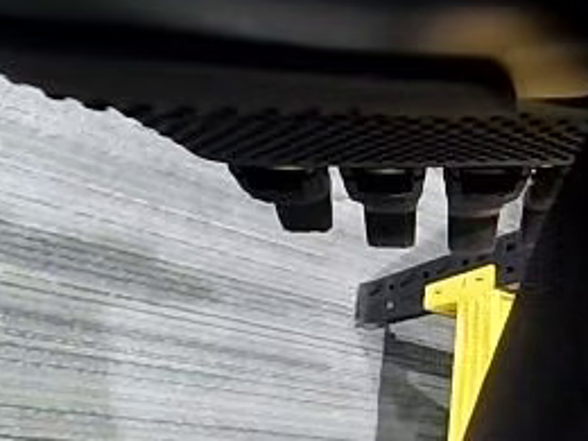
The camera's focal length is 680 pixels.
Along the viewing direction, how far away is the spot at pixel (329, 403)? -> Around 26.5 inches.
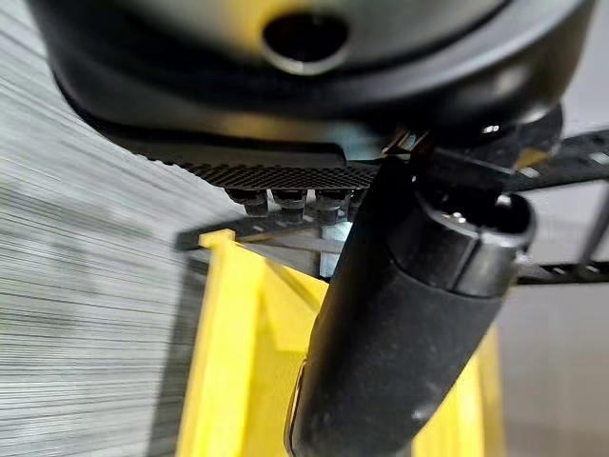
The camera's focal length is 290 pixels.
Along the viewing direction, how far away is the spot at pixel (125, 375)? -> Around 22.4 inches.
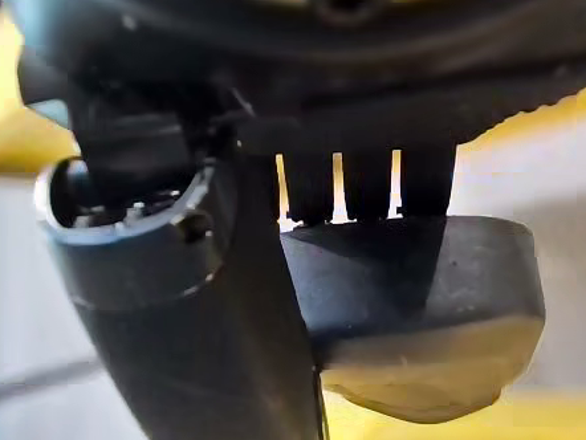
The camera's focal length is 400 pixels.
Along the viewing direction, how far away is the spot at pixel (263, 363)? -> Around 2.5 inches.
